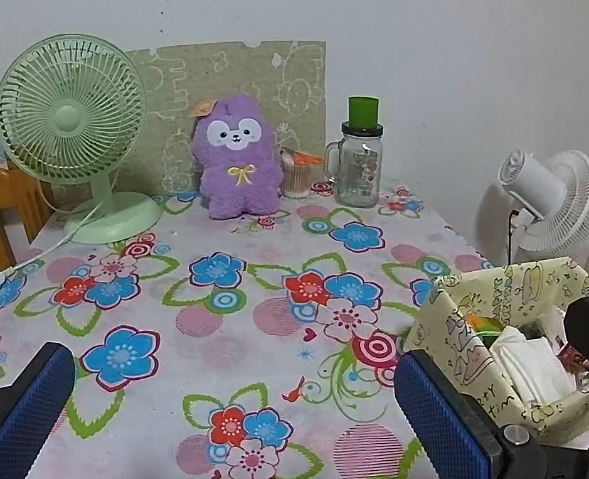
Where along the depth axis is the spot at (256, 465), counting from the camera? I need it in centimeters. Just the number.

26.2

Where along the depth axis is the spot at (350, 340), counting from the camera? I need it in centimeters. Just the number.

39.2

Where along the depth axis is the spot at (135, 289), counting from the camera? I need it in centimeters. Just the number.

45.9

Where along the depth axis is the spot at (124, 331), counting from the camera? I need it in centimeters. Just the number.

38.8

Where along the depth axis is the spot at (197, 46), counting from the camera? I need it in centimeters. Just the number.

62.2

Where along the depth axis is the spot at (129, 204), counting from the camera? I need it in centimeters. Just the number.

62.8

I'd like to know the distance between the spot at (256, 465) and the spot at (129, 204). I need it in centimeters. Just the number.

50.7

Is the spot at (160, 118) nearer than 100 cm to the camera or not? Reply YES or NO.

YES.

